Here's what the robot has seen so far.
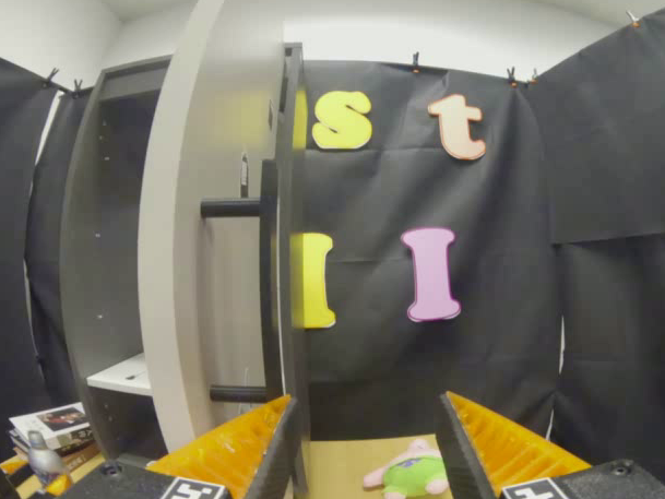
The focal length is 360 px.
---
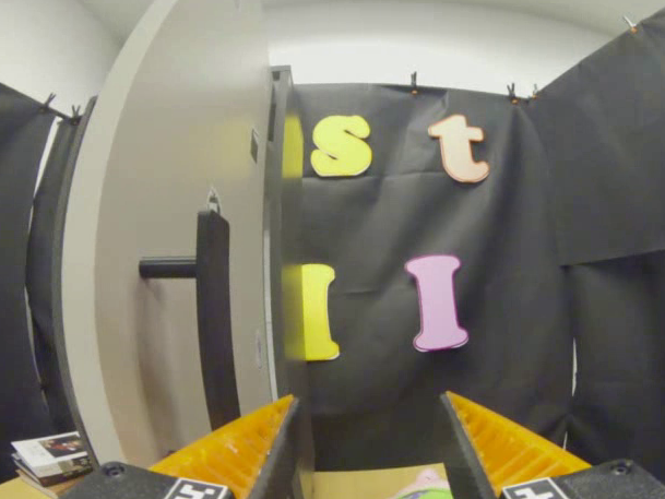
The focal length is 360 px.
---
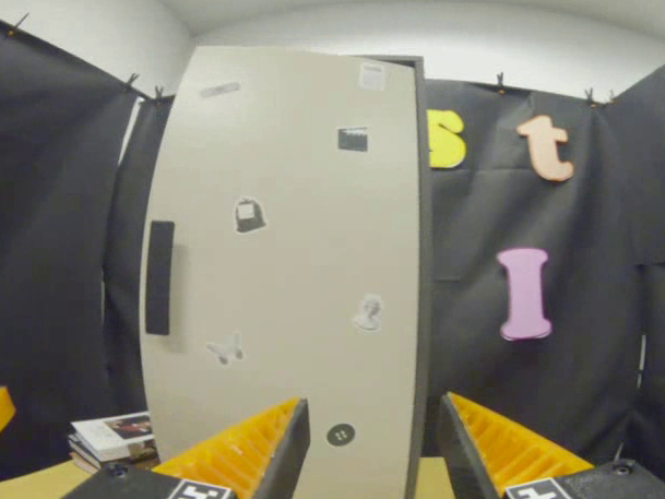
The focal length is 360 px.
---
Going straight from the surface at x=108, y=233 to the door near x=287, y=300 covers 30.4 inches.
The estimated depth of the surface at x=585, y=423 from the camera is 29.7 inches.
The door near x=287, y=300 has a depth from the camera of 16.0 inches.
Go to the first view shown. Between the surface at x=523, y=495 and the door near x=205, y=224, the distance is 6.5 inches.
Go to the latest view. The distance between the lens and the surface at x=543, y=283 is 34.7 inches.
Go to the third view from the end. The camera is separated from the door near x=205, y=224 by 6.1 inches.
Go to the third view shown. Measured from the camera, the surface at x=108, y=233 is 34.3 inches away.
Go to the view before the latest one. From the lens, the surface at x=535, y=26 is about 44.2 inches away.
